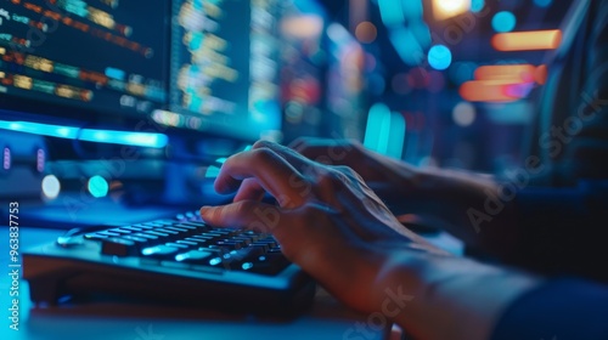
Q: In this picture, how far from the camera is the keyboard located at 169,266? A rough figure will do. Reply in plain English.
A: Measured from the camera, the keyboard located at 169,266 is 20 in away.
